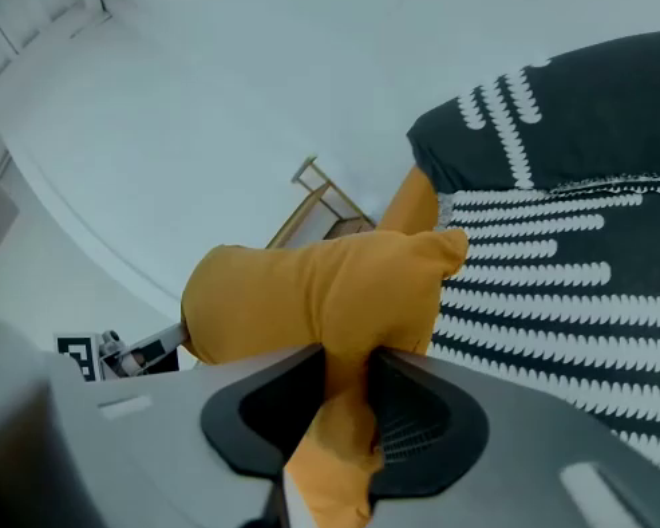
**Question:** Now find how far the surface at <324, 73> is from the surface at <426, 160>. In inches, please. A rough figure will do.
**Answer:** The surface at <426, 160> and the surface at <324, 73> are 18 inches apart.

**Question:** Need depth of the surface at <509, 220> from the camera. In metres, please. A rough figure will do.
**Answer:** The distance between the lens and the surface at <509, 220> is 0.38 metres.

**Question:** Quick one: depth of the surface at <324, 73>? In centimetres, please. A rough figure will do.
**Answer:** From the viewpoint of this photo, the surface at <324, 73> is 53 centimetres away.

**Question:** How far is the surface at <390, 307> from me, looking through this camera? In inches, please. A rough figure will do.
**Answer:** In this image, the depth of the surface at <390, 307> is roughly 4 inches.

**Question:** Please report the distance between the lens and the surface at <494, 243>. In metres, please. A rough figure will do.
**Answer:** From where the picture was taken, the surface at <494, 243> is about 0.38 metres away.

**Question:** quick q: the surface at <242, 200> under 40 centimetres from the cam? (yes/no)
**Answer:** No.

